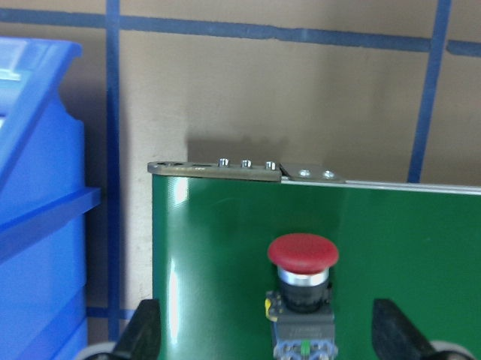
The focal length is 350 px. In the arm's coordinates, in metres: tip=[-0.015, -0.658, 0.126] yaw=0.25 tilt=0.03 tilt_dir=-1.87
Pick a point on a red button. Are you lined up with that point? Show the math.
Red button: pixel (306, 254)
Spot straight below the gripper: (264, 258)
Gap right in the picture ≈ 0.024 m
Gap up in the picture ≈ 0.006 m
Picture right, in the arm's axes = (cos(yaw), sin(yaw)) = (cos(0.25), sin(0.25)) = (0.969, 0.247)
Picture up, in the arm's axes = (-sin(yaw), cos(yaw)) = (-0.247, 0.969)
Move = gap right × picture right + gap up × picture up = 0.024 × (0.969, 0.247) + 0.006 × (-0.247, 0.969) = (0.022, 0.012) m
Target = tip + move = (-0.015, -0.658) + (0.022, 0.012) = (0.007, -0.646) m
Length of the move = √(0.022² + 0.012²) = 0.025 m
Lined up (within 0.02 m)? 0.025 ≥ 0.02, so no
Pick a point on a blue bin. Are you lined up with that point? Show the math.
Blue bin: pixel (46, 198)
Spot straight below the gripper: (264, 258)
Gap right in the picture ≈ -0.136 m
Gap up in the picture ≈ 0.043 m
Picture right, in the arm's axes = (cos(yaw), sin(yaw)) = (cos(0.25), sin(0.25)) = (0.969, 0.247)
Picture up, in the arm's axes = (-sin(yaw), cos(yaw)) = (-0.247, 0.969)
Move = gap right × picture right + gap up × picture up = -0.136 × (0.969, 0.247) + 0.043 × (-0.247, 0.969) = (-0.142, 0.008) m
Target = tip + move = (-0.015, -0.658) + (-0.142, 0.008) = (-0.157, -0.650) m
Length of the move = √((-0.142)² + 0.008²) = 0.142 m
Lined up (within 0.02 m)? 0.142 ≥ 0.02, so no
